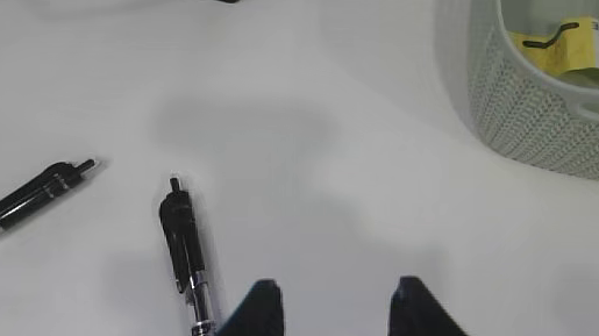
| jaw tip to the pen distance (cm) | 17 |
